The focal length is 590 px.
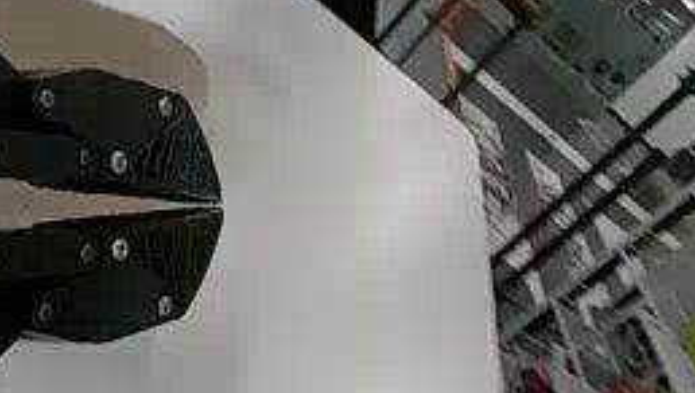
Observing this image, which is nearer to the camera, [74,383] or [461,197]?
[74,383]

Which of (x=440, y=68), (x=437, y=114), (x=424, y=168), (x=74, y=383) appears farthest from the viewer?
(x=440, y=68)

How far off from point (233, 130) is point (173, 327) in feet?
0.673

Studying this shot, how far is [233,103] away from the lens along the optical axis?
515 mm

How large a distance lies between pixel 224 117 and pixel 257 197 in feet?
0.287

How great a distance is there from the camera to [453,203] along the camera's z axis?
663mm

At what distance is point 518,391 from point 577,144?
5218 mm

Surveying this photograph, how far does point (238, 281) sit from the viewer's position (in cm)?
37.4

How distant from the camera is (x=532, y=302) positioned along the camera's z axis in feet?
8.450

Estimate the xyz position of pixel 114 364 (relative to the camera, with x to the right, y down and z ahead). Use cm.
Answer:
(-10.8, 7.9, 28.8)

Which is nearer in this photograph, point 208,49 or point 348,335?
point 348,335

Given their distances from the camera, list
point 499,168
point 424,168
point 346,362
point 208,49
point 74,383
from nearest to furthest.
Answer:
point 74,383
point 346,362
point 208,49
point 424,168
point 499,168

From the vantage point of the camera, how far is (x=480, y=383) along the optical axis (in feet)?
1.468

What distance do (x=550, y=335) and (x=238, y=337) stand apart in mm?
2126

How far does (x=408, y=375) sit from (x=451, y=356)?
0.189 feet

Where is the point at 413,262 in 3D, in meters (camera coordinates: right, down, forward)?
(0.060, 0.059, 0.515)

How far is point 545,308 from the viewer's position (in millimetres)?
1882

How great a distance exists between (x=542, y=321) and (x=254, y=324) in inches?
71.03

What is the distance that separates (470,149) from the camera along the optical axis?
2.758ft

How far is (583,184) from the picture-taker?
2055mm

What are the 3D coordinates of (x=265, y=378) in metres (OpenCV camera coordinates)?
(-0.045, 0.102, 0.333)

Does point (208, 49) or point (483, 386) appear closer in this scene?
point (483, 386)

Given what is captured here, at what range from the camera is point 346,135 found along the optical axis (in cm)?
60.9
